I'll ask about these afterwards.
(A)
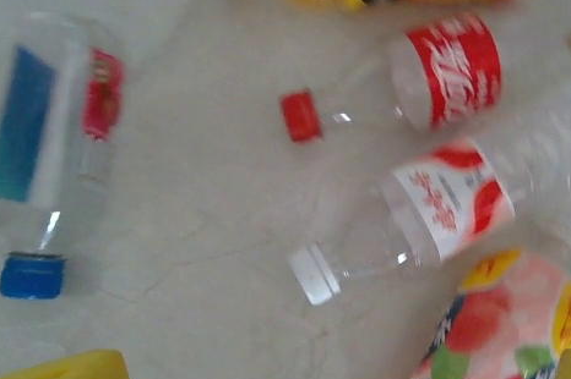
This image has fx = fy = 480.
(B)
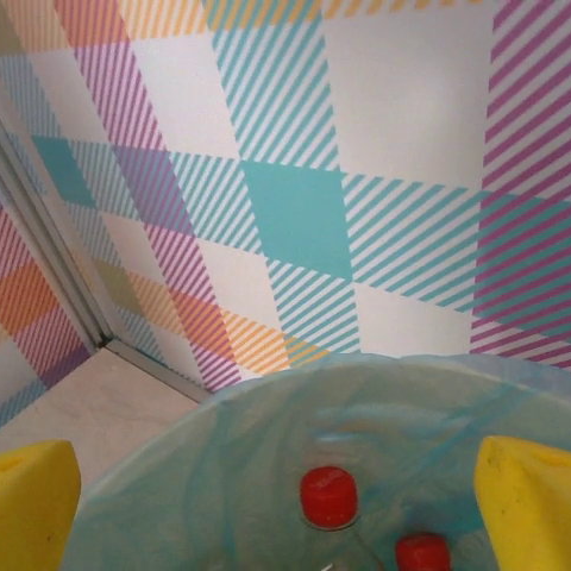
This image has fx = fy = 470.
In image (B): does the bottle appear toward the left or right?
right
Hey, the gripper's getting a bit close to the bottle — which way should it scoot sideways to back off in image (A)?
right
